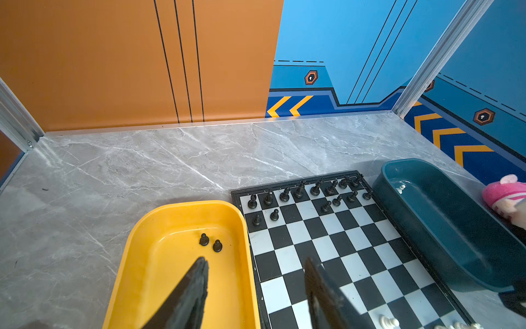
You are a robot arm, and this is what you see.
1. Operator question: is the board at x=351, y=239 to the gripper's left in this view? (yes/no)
No
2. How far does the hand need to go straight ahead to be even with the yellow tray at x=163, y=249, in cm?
15.1 cm
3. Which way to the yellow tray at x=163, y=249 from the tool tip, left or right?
Left
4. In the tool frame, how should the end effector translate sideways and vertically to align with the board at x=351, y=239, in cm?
Right 17.8 cm; down 18.3 cm
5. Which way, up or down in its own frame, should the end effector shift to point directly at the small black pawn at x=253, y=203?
Down
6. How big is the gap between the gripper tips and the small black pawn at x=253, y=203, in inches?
10.3 in
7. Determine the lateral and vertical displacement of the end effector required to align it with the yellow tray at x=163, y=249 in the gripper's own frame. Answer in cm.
Left 15.0 cm; down 17.0 cm
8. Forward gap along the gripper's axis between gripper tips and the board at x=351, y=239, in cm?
17.9 cm
